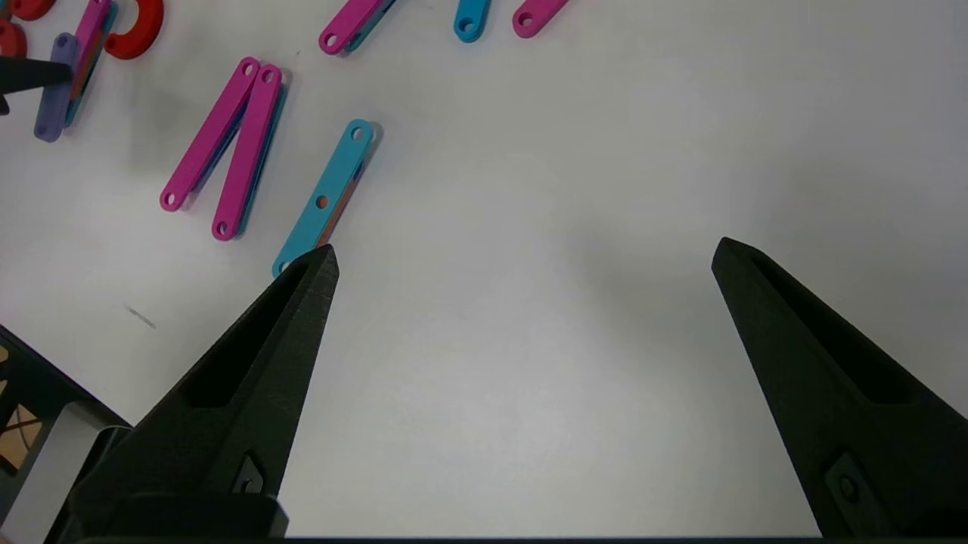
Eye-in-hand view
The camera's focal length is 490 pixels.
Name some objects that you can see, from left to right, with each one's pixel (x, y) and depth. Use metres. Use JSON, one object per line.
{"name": "blue plastic strip", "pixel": [49, 124], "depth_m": 0.388}
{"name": "red curved plastic piece", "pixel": [147, 26], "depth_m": 0.394}
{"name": "pink plastic strip", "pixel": [216, 127], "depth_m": 0.354}
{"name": "pink plastic strip", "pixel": [257, 121], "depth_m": 0.343}
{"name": "blue plastic strip", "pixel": [345, 162], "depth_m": 0.318}

